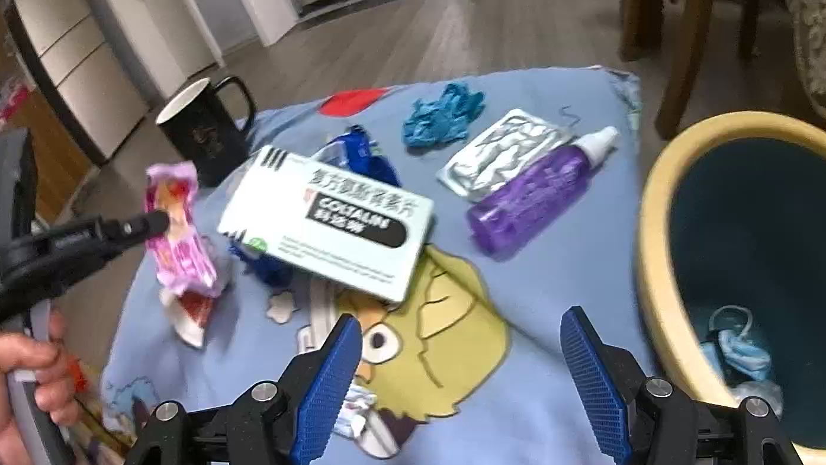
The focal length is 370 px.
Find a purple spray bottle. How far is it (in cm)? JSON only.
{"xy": [534, 196], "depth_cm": 21.7}
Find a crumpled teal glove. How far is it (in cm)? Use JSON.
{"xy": [442, 113], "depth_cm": 29.4}
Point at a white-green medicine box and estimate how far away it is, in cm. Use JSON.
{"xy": [327, 220], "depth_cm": 21.3}
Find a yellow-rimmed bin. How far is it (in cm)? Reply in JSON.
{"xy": [658, 202], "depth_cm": 18.5}
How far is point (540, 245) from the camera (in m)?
0.221
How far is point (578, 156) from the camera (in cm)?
22.9
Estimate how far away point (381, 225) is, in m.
0.221
